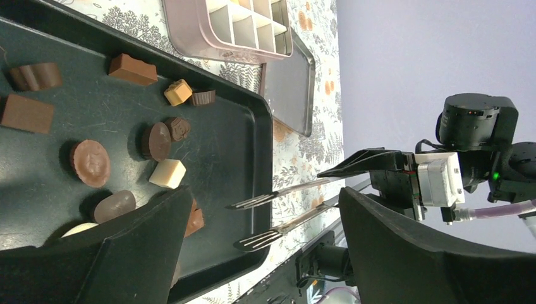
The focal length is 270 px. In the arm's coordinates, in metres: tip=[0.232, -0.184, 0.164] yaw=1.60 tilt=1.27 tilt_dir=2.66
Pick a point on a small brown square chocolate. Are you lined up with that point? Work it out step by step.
Small brown square chocolate: pixel (28, 114)
Where the gripper would land, going straight down: (112, 187)
Gap right in the image: about -0.066 m
Gap up in the image: about 0.047 m
Image right, in the arm's axes = (cos(yaw), sin(yaw)) = (cos(1.60), sin(1.60)) = (-0.029, 1.000)
Image up, in the arm's axes = (-sin(yaw), cos(yaw)) = (-1.000, -0.029)
Move = gap right * image right + gap up * image up = -0.066 * (-0.029, 1.000) + 0.047 * (-1.000, -0.029) = (-0.045, -0.067) m
New position = tip + move = (0.232, -0.184) + (-0.045, -0.067) = (0.187, -0.251) m
Distance to move = sqrt((-0.045)^2 + (-0.067)^2) = 0.081 m
Lined up (within 0.02 m)? 0.081 >= 0.02, so no
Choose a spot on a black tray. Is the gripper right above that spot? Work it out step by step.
Black tray: pixel (107, 107)
Where the gripper would land, going straight down: (112, 187)
Gap right in the image: about -0.010 m
Gap up in the image: about 0.068 m
Image right, in the arm's axes = (cos(yaw), sin(yaw)) = (cos(1.60), sin(1.60)) = (-0.029, 1.000)
Image up, in the arm's axes = (-sin(yaw), cos(yaw)) = (-1.000, -0.029)
Move = gap right * image right + gap up * image up = -0.010 * (-0.029, 1.000) + 0.068 * (-1.000, -0.029) = (-0.068, -0.012) m
New position = tip + move = (0.232, -0.184) + (-0.068, -0.012) = (0.164, -0.196) m
Distance to move = sqrt((-0.068)^2 + (-0.012)^2) = 0.069 m
Lined up (within 0.02 m)? 0.069 >= 0.02, so no
